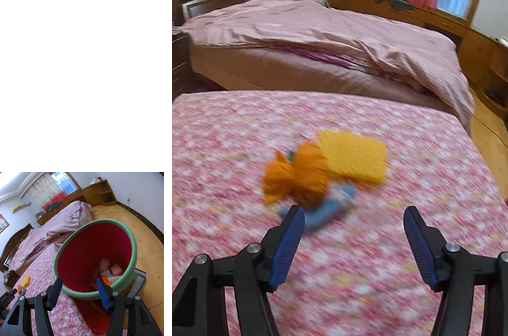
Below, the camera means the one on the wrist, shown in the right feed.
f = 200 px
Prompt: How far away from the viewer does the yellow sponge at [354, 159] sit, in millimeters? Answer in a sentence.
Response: The camera is separated from the yellow sponge at [354, 159] by 207 millimeters.

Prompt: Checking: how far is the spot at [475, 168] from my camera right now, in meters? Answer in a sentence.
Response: In camera coordinates, the spot at [475, 168] has a depth of 0.244 meters.

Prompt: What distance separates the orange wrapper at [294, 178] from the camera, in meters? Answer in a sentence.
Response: In camera coordinates, the orange wrapper at [294, 178] has a depth of 0.176 meters.

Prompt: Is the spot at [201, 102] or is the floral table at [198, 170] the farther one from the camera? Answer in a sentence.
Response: Of the spot at [201, 102] and the floral table at [198, 170], the one with the larger depth is the spot at [201, 102].

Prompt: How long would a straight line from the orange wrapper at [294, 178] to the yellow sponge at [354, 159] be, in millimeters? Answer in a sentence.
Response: Between the orange wrapper at [294, 178] and the yellow sponge at [354, 159], the distance is 66 millimeters.

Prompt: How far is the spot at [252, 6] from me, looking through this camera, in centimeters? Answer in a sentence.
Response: Along the camera's viewing axis, the spot at [252, 6] is 124.0 centimeters out.

